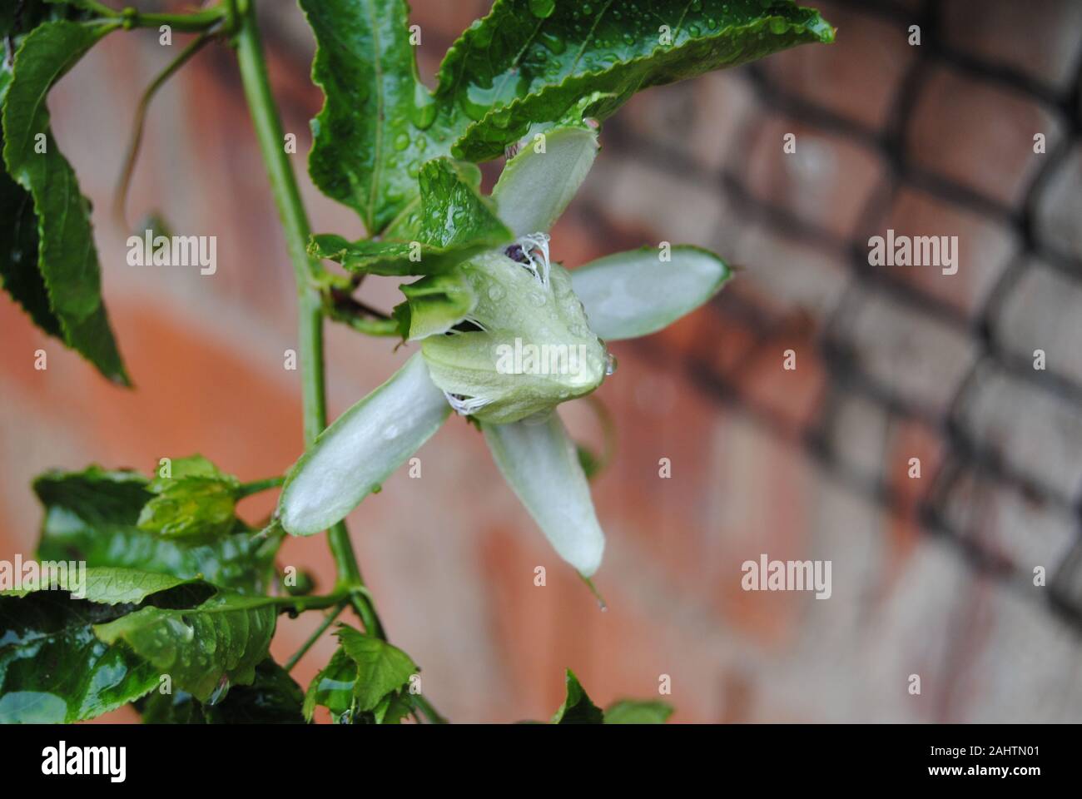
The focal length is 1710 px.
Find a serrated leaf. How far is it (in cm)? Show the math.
Pixel: (120, 543)
Edge pixels: (38, 497), (270, 575)
Size in pixels = √((270 - 38)² + (575 - 497)²) = 245 px
Physical size ≈ 4.0 cm
Distance = focal length × physical size / size in pixels = 1710 × 4.0 / 245 = 27.9 cm
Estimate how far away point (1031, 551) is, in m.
0.39
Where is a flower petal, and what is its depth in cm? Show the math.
Pixel: (360, 450)
Edge pixels: (282, 526), (429, 381)
Size in pixels = √((429 - 282)² + (526 - 381)²) = 206 px
Physical size ≈ 2.9 cm
Distance = focal length × physical size / size in pixels = 1710 × 2.9 / 206 = 24.1 cm
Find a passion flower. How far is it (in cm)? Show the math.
Pixel: (508, 354)
Edge pixels: (313, 533), (595, 126)
Size in pixels = √((595 - 313)² + (533 - 126)²) = 495 px
Physical size ≈ 6.8 cm
Distance = focal length × physical size / size in pixels = 1710 × 6.8 / 495 = 23.5 cm
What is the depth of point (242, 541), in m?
0.27
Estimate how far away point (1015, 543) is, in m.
0.39
